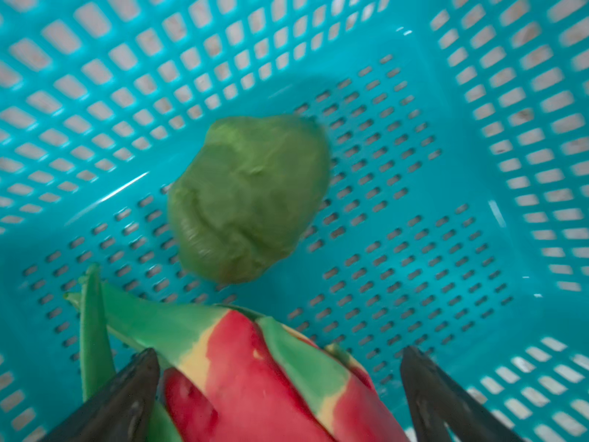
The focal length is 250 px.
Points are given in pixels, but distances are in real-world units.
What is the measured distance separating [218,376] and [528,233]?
212mm

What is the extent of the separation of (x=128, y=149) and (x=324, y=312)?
15.9 centimetres

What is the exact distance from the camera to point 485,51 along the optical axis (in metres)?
0.146

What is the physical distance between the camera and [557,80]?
0.130 metres

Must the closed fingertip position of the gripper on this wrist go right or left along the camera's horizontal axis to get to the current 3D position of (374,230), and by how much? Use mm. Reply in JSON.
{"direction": "right", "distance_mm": 61}

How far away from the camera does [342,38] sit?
15.9 cm

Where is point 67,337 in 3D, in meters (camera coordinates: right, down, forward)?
(-0.155, 0.074, 0.160)

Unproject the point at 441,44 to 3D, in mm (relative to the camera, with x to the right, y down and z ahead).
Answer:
(93, -104, 161)

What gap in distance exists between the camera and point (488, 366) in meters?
0.182

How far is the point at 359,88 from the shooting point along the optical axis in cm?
16.8

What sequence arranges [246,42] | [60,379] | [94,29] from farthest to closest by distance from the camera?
[60,379] > [246,42] > [94,29]

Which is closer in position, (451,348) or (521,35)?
(521,35)

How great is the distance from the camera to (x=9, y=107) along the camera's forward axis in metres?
0.093

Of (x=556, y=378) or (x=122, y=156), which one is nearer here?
(x=122, y=156)

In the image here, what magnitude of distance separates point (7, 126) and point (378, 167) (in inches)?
7.63

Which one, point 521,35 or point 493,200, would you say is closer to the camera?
point 521,35

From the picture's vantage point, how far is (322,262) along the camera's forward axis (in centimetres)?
17.3

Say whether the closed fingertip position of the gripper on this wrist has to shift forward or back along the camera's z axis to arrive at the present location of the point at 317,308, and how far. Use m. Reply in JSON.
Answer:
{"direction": "forward", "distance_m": 0.080}

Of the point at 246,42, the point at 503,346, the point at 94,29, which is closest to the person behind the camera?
the point at 94,29

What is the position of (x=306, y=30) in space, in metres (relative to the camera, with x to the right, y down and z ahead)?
(0.007, -0.100, 0.139)

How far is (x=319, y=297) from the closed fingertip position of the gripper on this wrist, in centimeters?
8.3

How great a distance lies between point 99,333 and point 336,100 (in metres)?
0.181

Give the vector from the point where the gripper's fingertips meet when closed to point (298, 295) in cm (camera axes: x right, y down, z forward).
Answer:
(0.9, -0.1, 7.9)

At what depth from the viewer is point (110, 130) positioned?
12.6cm

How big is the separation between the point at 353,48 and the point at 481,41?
71 millimetres

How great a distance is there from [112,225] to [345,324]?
0.170m

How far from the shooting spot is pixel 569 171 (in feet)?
0.470
